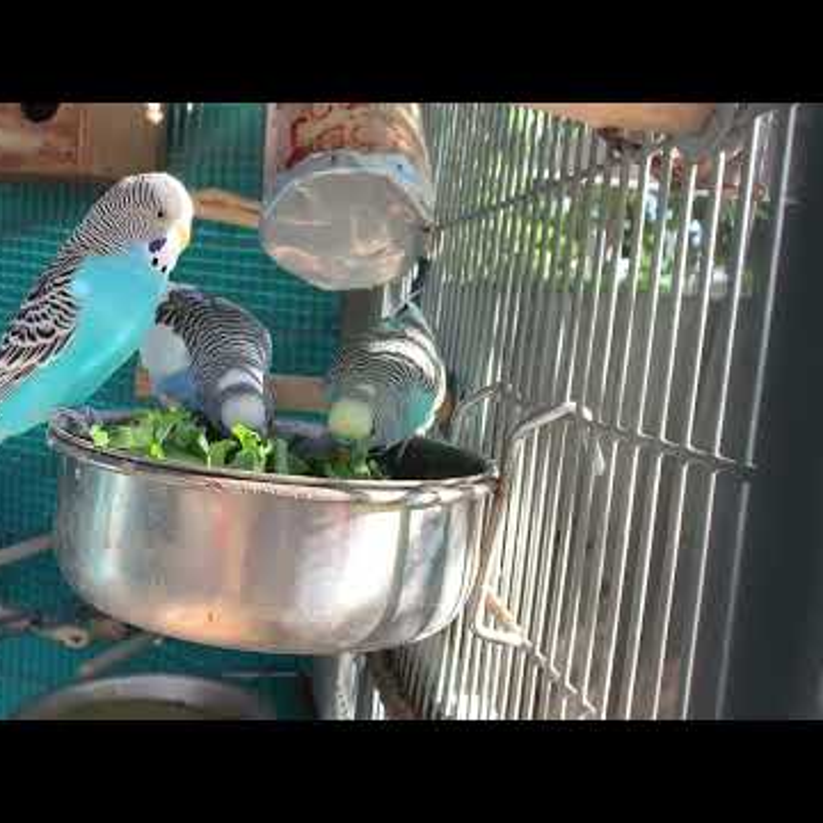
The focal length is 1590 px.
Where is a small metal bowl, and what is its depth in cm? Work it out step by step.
Location: (147, 700)
Endpoints: (12, 716), (259, 700)
Size in pixels = √((259 - 12)² + (716 - 700)²) = 248 px
Physical size ≈ 13.5 cm
Distance from the camera = focal length · physical size / size in pixels = 1590 · 13.5 / 248 = 86.6 cm
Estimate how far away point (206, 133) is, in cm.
105.5
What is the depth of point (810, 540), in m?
0.377
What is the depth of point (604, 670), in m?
0.464
